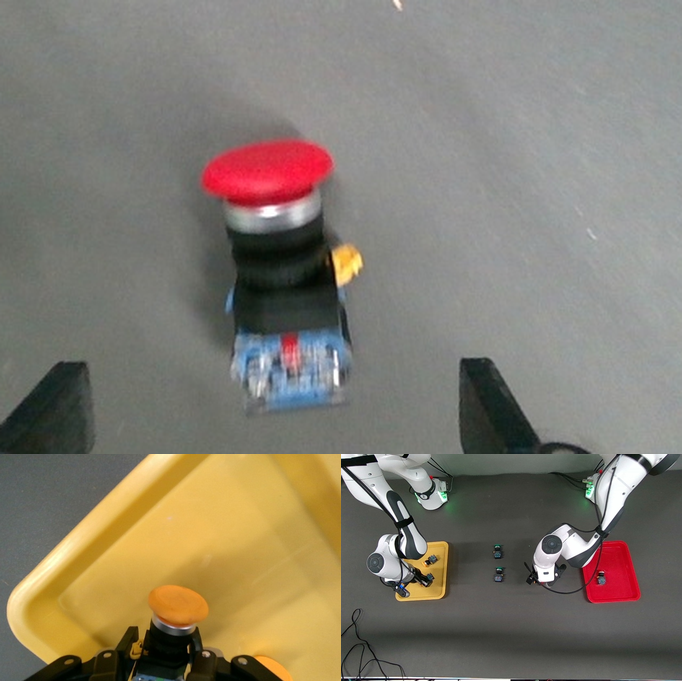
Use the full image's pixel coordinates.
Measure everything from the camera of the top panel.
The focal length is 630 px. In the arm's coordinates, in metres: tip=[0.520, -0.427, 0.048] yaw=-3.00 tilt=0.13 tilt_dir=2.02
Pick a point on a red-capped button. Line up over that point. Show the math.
Red-capped button: at (278, 272)
Spot straight below the gripper: (280, 350)
Gap right in the image ≈ 0.000 m
Gap up in the image ≈ 0.025 m
Image right, in the arm's axes = (cos(yaw), sin(yaw)) = (cos(-3.00), sin(-3.00)) = (-0.990, -0.141)
Image up, in the arm's axes = (-sin(yaw), cos(yaw)) = (0.141, -0.990)
Move = gap right * image right + gap up * image up = 0.000 * (-0.990, -0.141) + 0.025 * (0.141, -0.990) = (0.004, -0.025) m
Goal = tip + move = (0.520, -0.427) + (0.004, -0.025) = (0.524, -0.452) m
Distance to move = sqrt(0.004^2 + (-0.025)^2) = 0.025 m
Lined up to begin with (within 0.02 m)? 0.025 >= 0.02, so no
